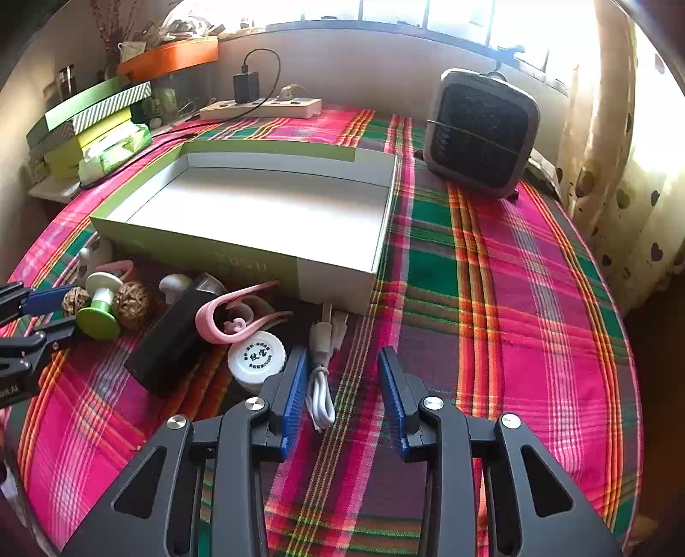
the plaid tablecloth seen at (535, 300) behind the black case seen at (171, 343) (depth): 2.4 inches
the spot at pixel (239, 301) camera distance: 4.8 inches
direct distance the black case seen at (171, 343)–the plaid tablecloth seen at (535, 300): 9.2 inches
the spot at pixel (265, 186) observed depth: 8.8 inches
